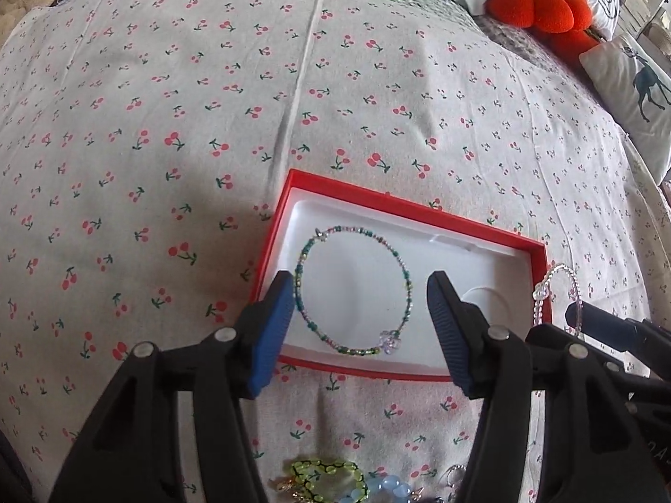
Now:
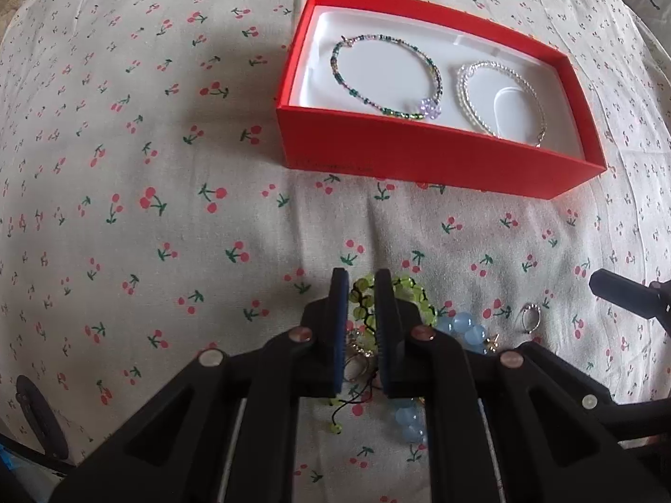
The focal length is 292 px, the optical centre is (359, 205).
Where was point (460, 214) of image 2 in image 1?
[403, 401]
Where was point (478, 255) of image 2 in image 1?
[413, 436]
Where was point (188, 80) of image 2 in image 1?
[158, 229]
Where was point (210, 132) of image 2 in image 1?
[177, 300]
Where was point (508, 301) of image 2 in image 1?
[435, 465]
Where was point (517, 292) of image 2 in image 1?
[445, 459]
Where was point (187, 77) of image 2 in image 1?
[157, 223]
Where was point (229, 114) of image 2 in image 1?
[196, 284]
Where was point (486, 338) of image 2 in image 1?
[411, 492]
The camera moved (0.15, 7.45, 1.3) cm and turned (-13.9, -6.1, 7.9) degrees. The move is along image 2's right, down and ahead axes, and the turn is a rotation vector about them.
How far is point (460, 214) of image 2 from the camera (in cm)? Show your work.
Match in image 1: (403, 401)
Lens distortion: too large to triangulate
Depth by eye ~ 16.2 cm
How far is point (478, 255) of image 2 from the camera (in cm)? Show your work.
Match in image 1: (413, 436)
Lens distortion: too large to triangulate
Depth by eye ~ 15.2 cm
